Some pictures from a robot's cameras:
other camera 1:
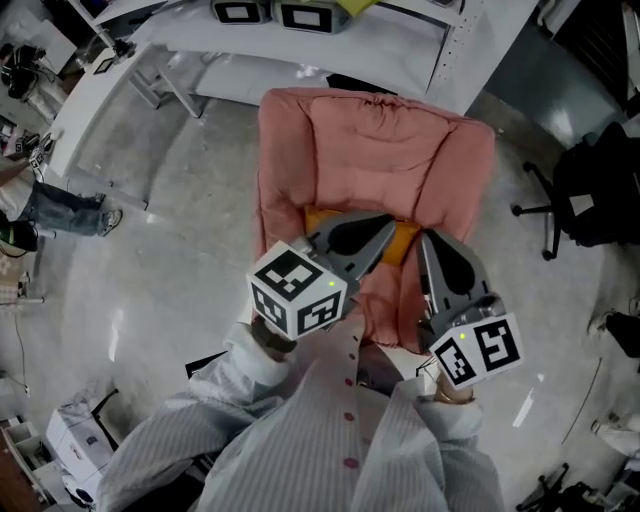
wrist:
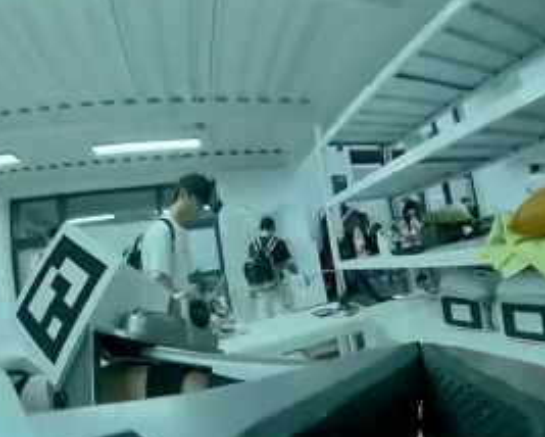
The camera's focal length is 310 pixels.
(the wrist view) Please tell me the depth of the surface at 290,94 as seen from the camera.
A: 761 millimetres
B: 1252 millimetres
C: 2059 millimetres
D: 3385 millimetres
D
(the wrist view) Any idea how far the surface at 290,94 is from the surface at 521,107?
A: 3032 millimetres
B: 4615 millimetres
A
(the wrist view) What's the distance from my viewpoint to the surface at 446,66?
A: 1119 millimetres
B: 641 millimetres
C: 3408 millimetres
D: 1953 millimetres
A
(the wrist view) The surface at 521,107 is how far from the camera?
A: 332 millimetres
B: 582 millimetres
B
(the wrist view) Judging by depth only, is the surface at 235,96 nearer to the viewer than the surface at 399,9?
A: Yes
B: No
B
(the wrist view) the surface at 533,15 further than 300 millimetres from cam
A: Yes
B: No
A
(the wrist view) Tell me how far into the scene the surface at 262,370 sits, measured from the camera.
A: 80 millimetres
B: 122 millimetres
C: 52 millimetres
B
